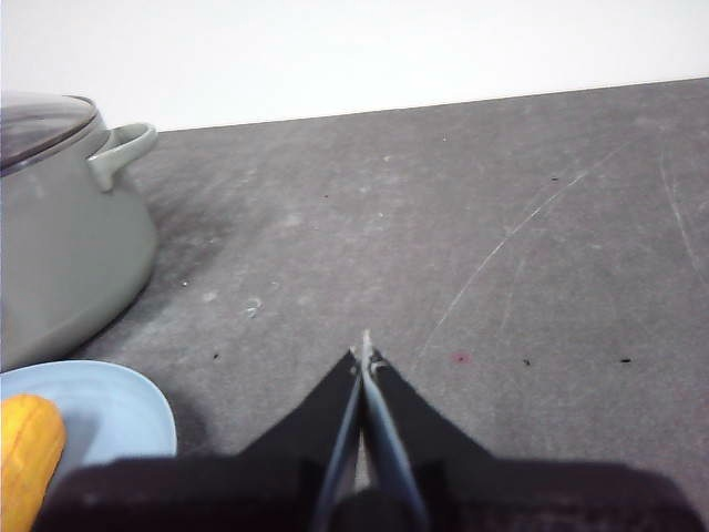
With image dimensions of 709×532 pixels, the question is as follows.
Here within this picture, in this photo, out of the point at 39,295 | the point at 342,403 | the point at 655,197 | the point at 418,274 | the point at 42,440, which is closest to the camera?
the point at 342,403

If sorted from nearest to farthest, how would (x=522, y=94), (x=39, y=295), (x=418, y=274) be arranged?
(x=39, y=295) < (x=418, y=274) < (x=522, y=94)

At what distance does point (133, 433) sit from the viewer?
0.27 m

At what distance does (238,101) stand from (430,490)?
0.78 metres

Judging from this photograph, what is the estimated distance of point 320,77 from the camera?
72.6cm

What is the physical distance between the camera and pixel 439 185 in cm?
49.9

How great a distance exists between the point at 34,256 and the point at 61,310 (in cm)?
3.8

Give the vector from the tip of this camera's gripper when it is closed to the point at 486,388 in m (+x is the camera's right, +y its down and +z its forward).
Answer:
(0.068, 0.042, 0.140)

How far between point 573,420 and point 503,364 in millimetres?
49

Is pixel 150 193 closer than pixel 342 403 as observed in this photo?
No

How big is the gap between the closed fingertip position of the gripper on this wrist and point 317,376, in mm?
174

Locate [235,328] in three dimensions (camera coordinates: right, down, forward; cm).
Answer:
(-9.0, 4.5, 35.1)

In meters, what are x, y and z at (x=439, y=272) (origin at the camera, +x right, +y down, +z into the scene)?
(0.057, 0.006, 0.374)

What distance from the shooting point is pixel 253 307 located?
369 millimetres

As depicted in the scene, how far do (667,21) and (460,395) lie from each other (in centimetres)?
60.3

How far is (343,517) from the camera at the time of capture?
81mm

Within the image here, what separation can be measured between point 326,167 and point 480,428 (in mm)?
396

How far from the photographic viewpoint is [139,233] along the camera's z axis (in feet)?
1.21

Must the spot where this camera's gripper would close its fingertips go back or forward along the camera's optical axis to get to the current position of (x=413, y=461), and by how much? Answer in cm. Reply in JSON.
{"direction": "back", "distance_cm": 5.7}

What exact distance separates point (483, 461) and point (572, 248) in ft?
1.14

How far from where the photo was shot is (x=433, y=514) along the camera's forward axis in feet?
0.21

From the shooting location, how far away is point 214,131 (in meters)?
0.78

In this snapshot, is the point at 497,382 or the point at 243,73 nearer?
the point at 497,382

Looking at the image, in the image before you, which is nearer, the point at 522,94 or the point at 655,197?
the point at 655,197

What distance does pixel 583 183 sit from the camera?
456mm

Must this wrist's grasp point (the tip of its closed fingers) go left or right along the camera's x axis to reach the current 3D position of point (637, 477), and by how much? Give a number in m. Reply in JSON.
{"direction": "right", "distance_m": 0.031}

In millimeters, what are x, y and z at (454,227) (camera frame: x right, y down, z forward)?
(78, -31, 424)
